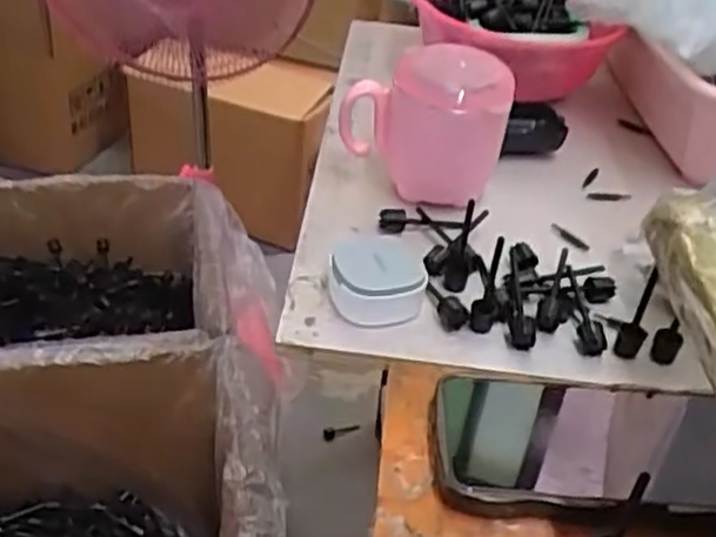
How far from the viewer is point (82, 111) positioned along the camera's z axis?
180.1 cm

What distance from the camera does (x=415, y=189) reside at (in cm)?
61.4

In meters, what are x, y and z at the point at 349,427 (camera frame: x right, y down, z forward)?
(-0.014, 0.261, 1.350)

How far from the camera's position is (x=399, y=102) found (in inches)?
21.39

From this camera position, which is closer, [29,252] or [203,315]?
[203,315]

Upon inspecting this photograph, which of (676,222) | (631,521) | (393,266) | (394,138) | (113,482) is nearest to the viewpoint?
(676,222)

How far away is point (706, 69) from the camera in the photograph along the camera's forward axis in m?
0.584

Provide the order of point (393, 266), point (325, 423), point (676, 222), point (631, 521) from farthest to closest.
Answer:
point (325, 423) → point (393, 266) → point (631, 521) → point (676, 222)

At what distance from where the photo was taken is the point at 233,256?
3.595 ft

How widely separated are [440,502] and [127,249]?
33.99 inches

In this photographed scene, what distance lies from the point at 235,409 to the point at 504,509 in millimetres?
428

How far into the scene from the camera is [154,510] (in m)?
0.924

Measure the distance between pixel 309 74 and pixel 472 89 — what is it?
113.8 centimetres

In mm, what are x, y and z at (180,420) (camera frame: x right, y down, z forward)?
(-179, 153, 827)

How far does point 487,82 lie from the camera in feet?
1.741

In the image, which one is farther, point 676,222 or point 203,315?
point 203,315

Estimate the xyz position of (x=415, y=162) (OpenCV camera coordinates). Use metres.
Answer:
(0.041, -0.076, 0.588)

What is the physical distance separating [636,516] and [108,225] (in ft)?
2.997

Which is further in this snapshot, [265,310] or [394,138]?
[265,310]

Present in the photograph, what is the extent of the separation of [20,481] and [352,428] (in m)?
0.592

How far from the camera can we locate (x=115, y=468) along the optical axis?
2.813ft

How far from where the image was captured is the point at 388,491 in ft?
1.259

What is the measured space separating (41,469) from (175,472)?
0.482ft
